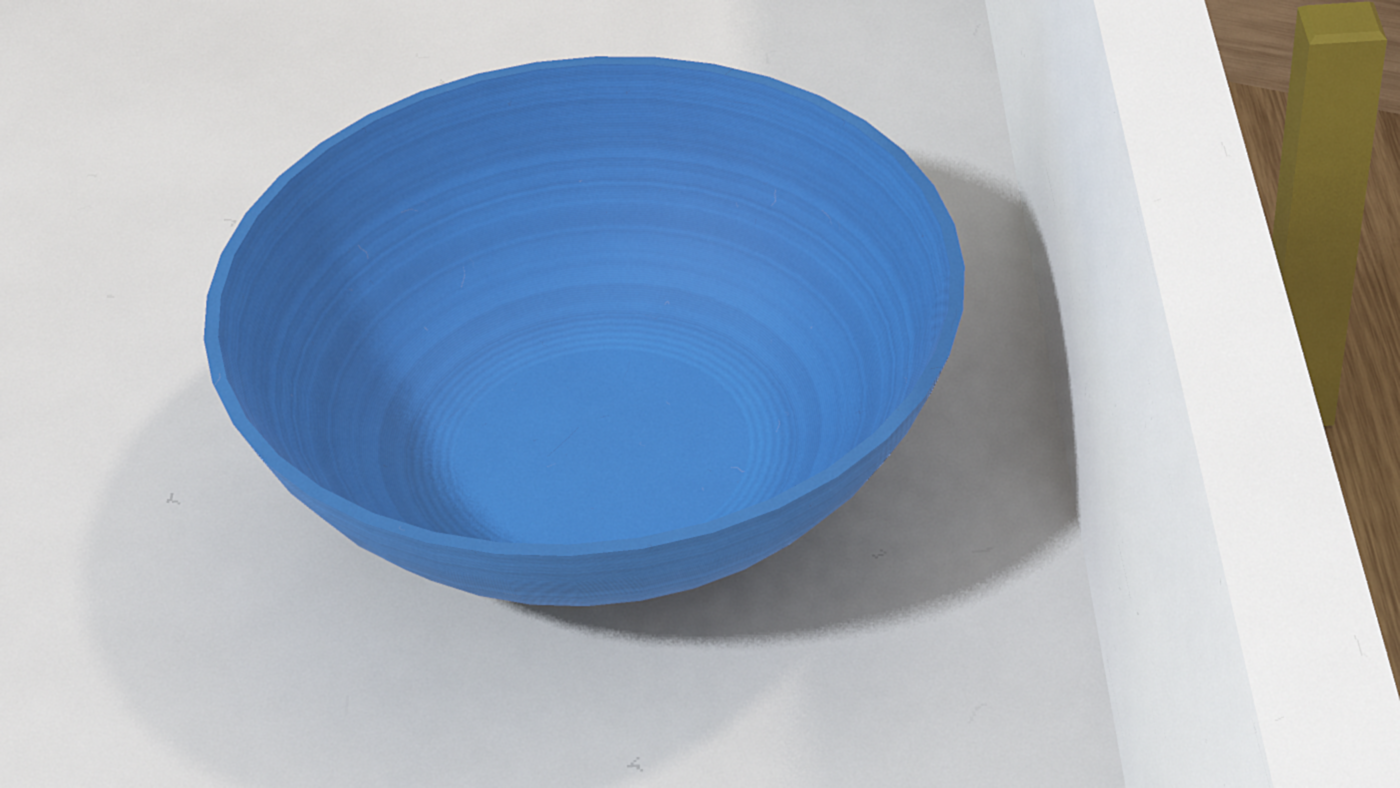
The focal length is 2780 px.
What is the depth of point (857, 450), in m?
0.533
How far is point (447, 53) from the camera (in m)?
0.724
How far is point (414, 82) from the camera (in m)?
0.715
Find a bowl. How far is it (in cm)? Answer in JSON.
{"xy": [586, 324], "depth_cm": 63.4}
